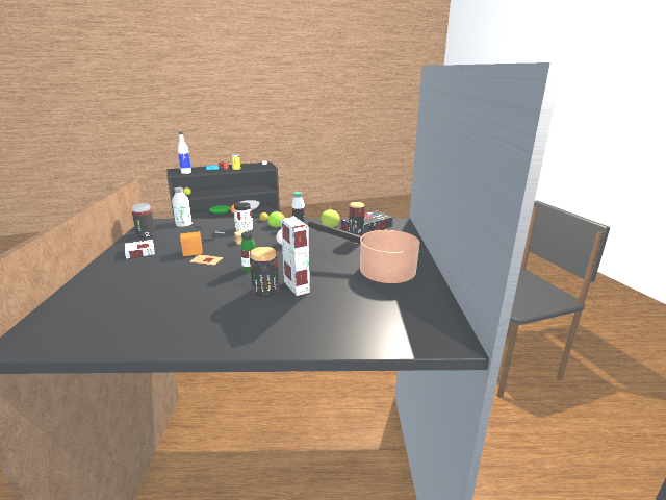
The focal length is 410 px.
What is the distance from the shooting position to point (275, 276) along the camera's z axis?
107.0 centimetres

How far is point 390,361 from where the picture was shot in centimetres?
84.9

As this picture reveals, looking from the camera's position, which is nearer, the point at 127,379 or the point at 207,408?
the point at 127,379

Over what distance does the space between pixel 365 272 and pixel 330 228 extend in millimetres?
171

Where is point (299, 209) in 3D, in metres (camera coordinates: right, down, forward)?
(-0.123, -0.146, 1.500)

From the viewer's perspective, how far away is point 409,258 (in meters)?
1.132

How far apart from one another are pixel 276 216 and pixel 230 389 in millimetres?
1042

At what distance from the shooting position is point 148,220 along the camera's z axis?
142.7cm

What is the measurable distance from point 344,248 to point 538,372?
1493mm

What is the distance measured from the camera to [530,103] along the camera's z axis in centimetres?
67.7

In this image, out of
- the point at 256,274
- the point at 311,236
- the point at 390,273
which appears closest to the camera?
the point at 256,274

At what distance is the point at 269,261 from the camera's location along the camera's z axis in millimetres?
1043

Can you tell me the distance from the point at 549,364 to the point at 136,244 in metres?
2.145

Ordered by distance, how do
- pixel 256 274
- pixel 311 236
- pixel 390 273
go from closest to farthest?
pixel 256 274 < pixel 390 273 < pixel 311 236

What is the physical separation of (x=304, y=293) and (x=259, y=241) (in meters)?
0.405

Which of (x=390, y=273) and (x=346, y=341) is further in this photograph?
(x=390, y=273)

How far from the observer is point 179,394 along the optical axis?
6.693ft

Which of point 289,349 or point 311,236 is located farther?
point 311,236

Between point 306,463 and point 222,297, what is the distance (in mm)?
984

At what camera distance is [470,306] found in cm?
95.9

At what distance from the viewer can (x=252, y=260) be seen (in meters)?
1.048

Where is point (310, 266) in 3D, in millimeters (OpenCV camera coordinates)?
(-68, 49, 1246)

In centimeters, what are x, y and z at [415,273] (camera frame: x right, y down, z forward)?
(24.0, 6.8, 119.4)
